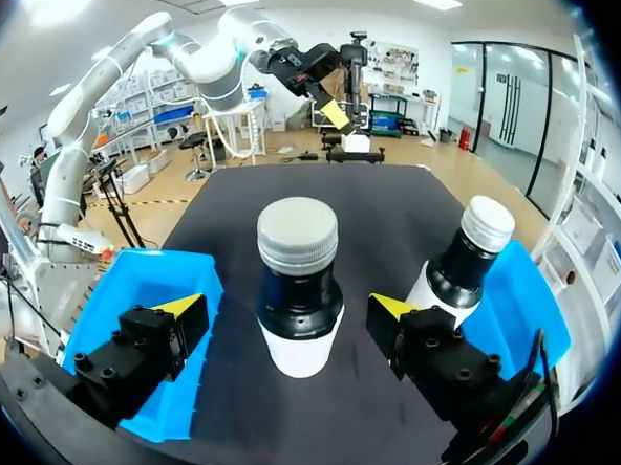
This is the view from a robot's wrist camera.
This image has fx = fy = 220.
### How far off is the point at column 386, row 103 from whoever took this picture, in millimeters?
Depth: 3439 millimeters.

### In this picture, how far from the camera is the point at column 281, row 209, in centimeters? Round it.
It's roughly 11 centimeters from the lens.

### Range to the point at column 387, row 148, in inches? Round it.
Roughly 119 inches from the viewpoint.

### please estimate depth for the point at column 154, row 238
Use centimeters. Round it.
Approximately 149 centimeters.

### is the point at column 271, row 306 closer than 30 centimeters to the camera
Yep

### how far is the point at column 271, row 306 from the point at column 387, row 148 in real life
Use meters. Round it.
About 3.38 meters.

